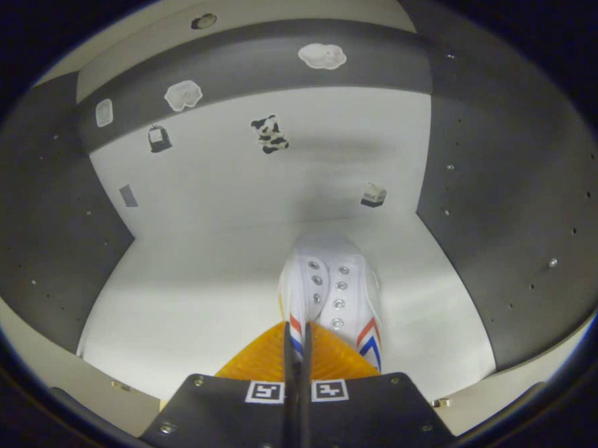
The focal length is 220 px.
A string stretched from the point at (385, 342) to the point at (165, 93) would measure 40cm.
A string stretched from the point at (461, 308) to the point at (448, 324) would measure 3cm.
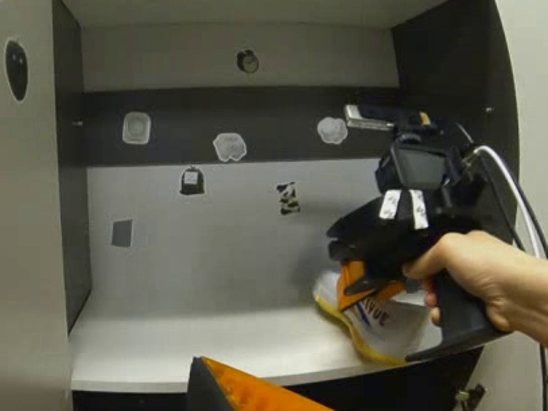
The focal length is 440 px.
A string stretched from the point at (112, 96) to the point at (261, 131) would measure 22cm.
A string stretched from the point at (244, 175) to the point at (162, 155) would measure 12cm.
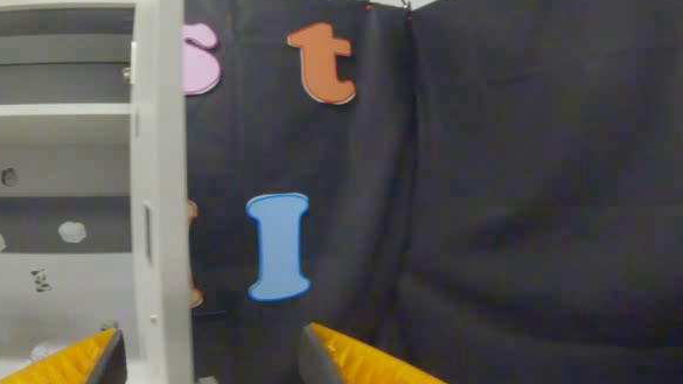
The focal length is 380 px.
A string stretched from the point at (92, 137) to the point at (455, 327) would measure 92cm.
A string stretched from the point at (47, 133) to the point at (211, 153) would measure 46cm.
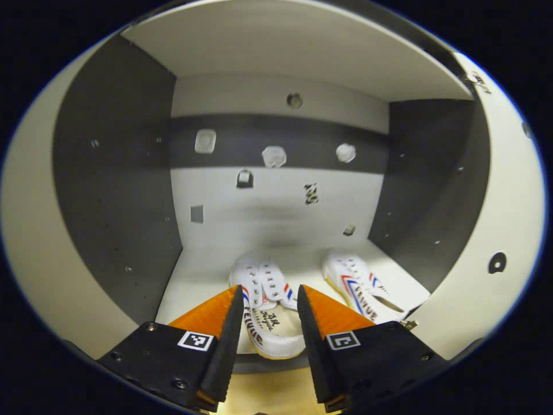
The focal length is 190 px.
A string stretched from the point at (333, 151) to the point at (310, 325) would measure 34cm.
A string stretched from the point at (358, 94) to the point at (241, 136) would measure 27cm.
